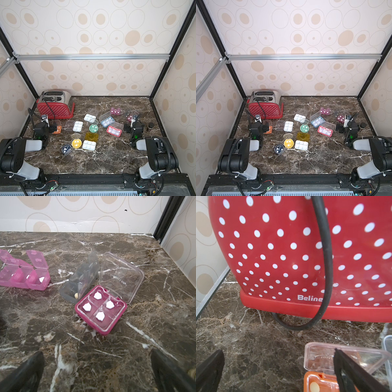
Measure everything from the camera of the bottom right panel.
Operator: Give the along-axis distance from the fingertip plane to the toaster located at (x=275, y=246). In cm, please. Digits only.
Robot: 5.6
